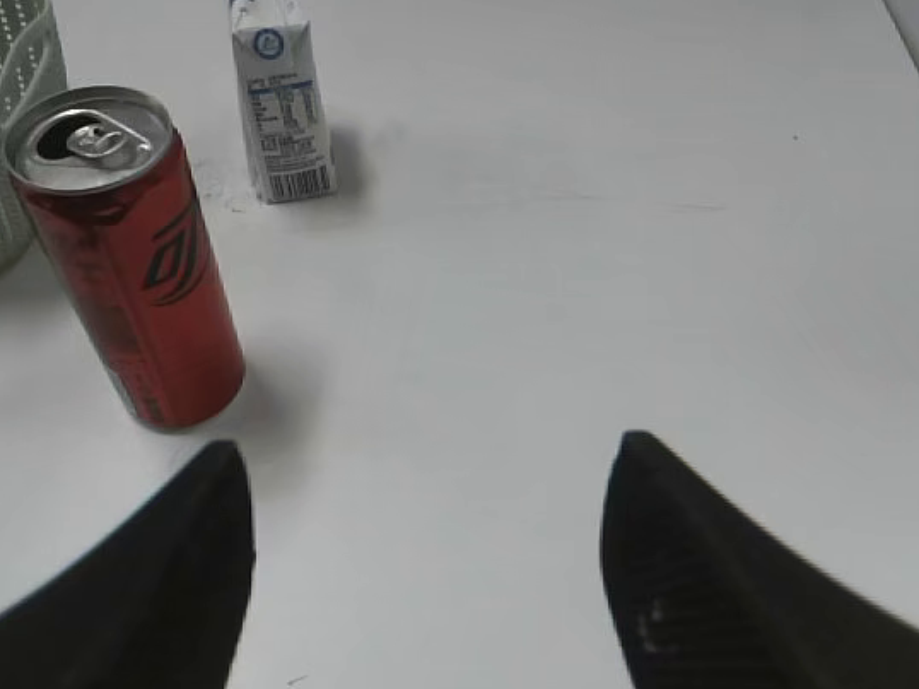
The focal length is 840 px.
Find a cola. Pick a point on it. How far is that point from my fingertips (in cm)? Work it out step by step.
Where the fingertips would meet: pixel (432, 507), depth ≈ 12.1 cm
Cola: pixel (149, 279), depth ≈ 29.2 cm
Forward = object depth − fingertip depth = 29.2 − 12.1 = 17.1 cm
Right of the fingertips ≈ -10.0 cm
Down from the fingertips ≈ -4.3 cm
Distance = √(forward² + right² + down²) = √(17.1² + (-10.0)² + (-4.3)²) = 20.3 cm
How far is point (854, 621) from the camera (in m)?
0.074
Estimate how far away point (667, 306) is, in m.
0.408
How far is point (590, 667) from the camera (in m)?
0.302
